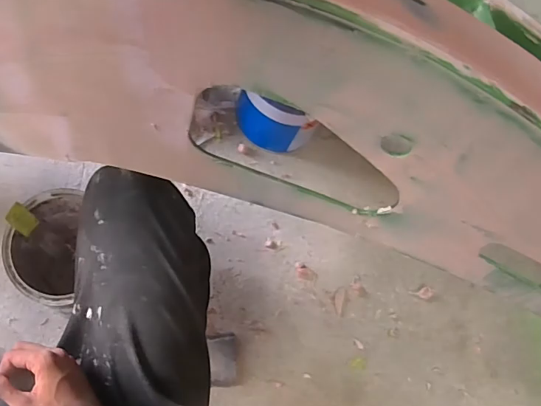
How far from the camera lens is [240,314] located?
799 millimetres

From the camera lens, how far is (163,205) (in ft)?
1.717

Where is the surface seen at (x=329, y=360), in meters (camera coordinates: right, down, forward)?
(0.118, 0.284, 0.810)

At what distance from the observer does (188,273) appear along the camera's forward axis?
493mm

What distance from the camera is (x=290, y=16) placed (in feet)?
0.651

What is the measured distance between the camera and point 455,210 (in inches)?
11.41

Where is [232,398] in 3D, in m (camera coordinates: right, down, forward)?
(-0.059, 0.341, 0.748)

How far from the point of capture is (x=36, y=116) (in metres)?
0.295

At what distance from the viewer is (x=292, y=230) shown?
0.867 metres

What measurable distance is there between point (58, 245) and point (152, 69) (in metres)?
0.479

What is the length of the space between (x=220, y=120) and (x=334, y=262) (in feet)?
1.166

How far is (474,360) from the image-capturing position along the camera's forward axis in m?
0.907

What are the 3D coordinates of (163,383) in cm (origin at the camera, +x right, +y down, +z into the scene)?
(-10.4, 18.1, 42.3)

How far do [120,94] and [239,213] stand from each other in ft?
1.985

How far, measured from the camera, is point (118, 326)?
43.5 cm
